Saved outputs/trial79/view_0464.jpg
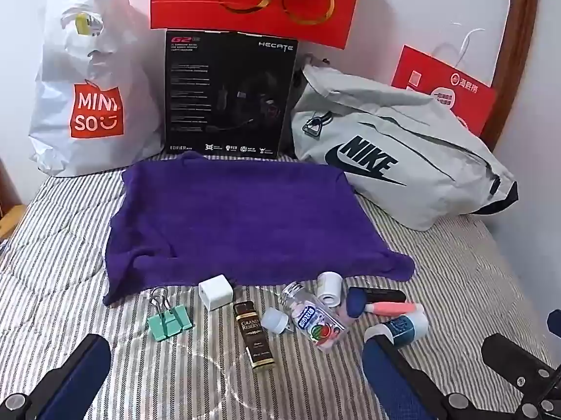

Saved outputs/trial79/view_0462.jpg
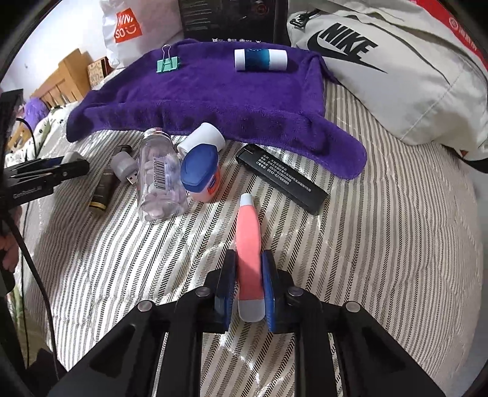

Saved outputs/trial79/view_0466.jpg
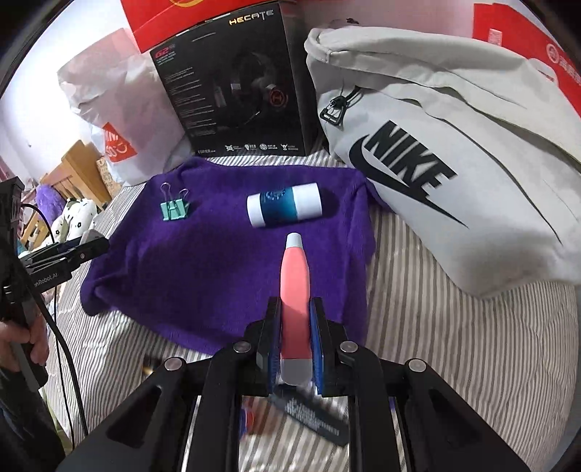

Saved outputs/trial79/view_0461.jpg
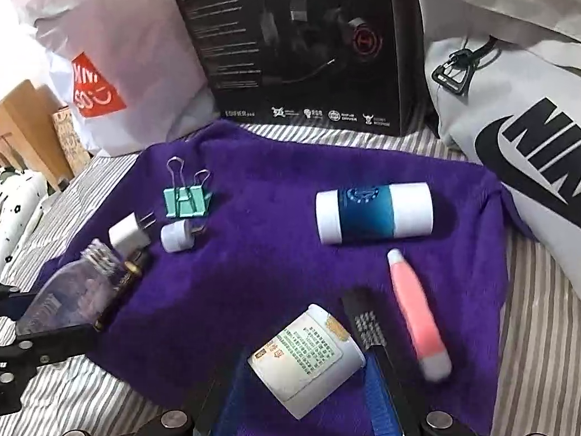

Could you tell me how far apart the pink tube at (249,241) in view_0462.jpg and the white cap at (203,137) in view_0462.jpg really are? 8.8 centimeters.
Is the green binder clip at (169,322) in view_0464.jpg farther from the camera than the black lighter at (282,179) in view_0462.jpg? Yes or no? Yes.
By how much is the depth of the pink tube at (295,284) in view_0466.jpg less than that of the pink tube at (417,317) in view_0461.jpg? 6.6 centimeters.
